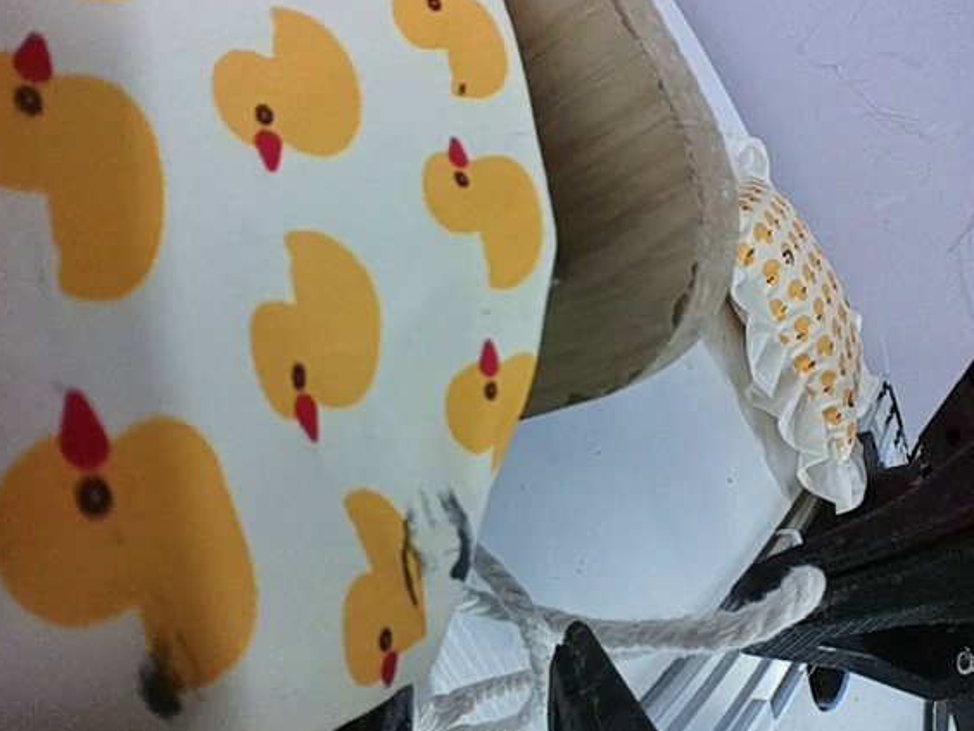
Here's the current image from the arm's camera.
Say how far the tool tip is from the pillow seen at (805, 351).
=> 32.3 centimetres
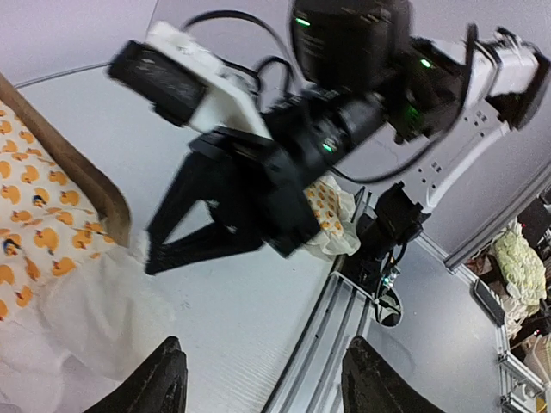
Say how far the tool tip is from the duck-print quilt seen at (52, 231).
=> 15.3 centimetres
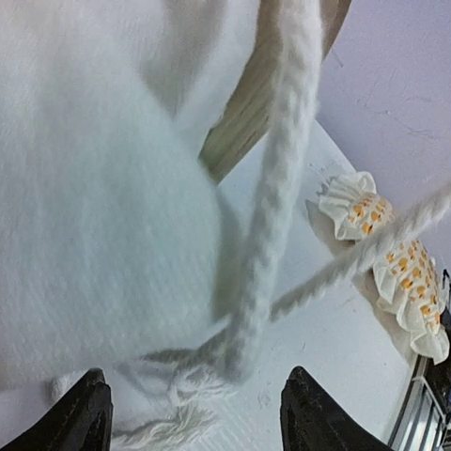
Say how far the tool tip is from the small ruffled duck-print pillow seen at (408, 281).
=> 32.7 centimetres
